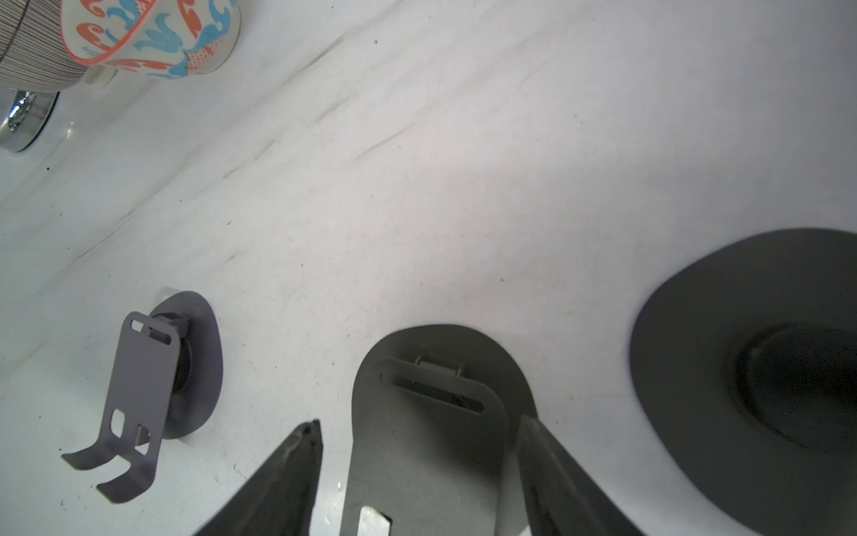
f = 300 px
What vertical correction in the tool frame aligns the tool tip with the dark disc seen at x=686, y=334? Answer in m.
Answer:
0.023 meters up.
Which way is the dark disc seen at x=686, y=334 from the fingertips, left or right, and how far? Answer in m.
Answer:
0.091 meters to the right.
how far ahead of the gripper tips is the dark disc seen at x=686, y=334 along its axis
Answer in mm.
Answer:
Roughly 20 millimeters.
